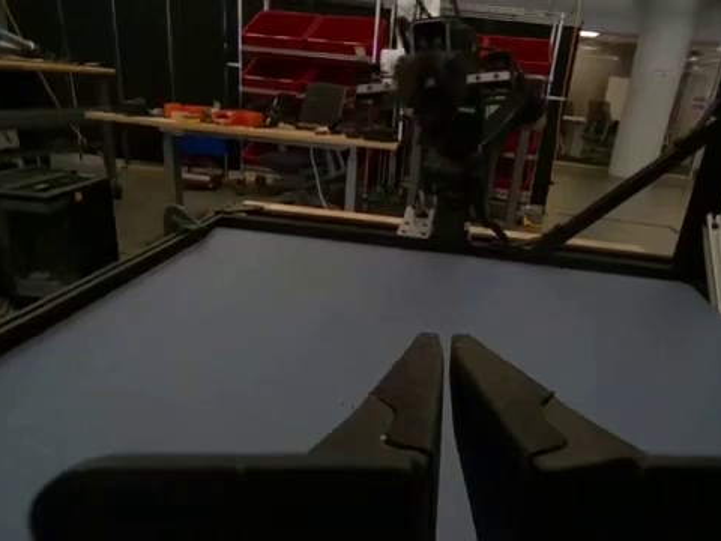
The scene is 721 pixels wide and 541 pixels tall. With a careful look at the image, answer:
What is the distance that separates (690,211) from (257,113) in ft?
9.104

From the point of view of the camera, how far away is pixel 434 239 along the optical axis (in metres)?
0.758

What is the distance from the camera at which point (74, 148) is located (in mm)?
3909

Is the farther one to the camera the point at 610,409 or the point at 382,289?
the point at 382,289

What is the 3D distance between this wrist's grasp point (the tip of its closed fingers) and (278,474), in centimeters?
7.7

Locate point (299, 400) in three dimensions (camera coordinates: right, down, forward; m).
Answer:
(-0.047, 0.103, 0.389)

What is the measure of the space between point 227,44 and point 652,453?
4686mm

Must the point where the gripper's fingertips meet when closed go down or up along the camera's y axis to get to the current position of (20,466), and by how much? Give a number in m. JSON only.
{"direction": "down", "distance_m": 0.101}

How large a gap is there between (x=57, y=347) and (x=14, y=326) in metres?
0.041

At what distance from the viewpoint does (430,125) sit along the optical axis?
59.6cm

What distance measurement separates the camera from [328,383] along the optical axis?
0.412 metres

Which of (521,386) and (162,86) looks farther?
(162,86)

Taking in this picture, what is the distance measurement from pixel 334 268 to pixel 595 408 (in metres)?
0.376

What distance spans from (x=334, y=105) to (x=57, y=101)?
6.771ft

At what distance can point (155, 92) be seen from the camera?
4437 mm

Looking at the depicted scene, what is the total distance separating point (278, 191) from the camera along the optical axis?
14.757 feet

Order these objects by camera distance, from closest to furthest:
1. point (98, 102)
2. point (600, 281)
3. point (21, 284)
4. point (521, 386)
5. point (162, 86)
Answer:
point (521, 386), point (600, 281), point (21, 284), point (98, 102), point (162, 86)

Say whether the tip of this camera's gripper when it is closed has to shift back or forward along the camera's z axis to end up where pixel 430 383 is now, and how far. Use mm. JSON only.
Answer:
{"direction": "back", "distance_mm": 30}

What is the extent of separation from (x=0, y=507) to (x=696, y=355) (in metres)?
0.590

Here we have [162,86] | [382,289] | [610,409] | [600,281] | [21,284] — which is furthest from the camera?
[162,86]

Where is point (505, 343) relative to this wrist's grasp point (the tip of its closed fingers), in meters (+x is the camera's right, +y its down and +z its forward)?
(0.129, 0.055, 0.381)

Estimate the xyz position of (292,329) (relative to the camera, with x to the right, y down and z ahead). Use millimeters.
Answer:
(-67, 60, 498)

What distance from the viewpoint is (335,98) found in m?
3.302

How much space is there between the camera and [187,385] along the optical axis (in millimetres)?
404

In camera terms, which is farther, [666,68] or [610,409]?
[666,68]

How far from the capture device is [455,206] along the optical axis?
737 mm

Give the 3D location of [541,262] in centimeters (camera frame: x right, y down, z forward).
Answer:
(28.0, -1.3, 72.8)
